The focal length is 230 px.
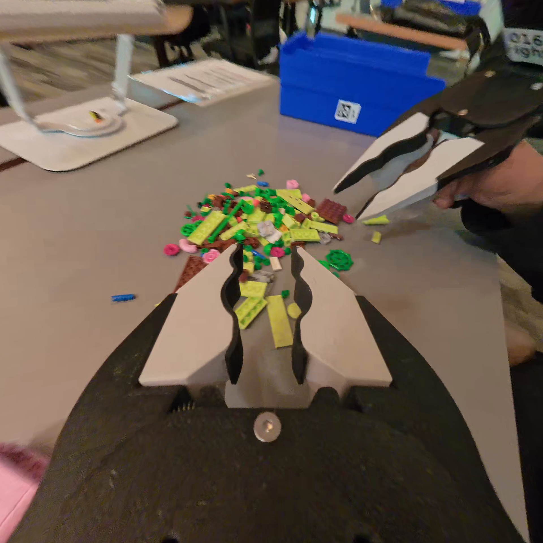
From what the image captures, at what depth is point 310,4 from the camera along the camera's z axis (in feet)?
9.891

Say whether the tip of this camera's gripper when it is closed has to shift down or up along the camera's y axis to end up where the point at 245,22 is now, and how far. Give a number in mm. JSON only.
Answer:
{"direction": "up", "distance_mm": 2059}

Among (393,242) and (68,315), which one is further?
(393,242)

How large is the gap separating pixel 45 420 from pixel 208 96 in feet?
1.933

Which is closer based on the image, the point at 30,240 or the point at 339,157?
the point at 30,240

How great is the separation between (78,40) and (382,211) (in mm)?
4895

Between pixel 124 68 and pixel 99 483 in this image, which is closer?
pixel 99 483

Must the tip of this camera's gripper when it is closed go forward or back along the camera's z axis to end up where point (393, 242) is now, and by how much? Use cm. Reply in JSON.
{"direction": "forward", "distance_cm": 12.7}

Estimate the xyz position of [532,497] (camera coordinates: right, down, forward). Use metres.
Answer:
(0.178, 0.154, 0.155)

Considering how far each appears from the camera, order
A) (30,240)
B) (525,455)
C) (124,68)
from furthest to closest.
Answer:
(124,68) > (30,240) > (525,455)

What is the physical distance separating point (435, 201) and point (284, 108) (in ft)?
1.196

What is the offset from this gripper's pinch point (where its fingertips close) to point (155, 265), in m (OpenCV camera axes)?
(-0.115, 0.009, 0.072)

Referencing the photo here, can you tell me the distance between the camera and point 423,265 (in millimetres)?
262

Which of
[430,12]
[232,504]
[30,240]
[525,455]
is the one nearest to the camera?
[232,504]

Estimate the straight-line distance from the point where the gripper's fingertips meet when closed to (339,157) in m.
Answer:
0.325

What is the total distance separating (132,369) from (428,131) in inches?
11.57

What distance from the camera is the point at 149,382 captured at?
0.206ft

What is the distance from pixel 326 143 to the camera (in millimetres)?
420

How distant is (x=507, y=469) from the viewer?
0.155 meters

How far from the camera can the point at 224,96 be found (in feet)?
1.657

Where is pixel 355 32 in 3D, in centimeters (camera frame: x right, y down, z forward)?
(52.6, -149.2, 142.0)

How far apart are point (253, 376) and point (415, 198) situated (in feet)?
0.653

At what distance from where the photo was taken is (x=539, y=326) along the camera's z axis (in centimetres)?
106.5

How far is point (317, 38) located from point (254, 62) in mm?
1703

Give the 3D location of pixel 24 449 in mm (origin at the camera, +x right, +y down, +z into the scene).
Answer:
(-143, 103, 132)

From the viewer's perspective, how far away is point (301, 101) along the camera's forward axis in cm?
44.6

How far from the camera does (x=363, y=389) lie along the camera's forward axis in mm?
62
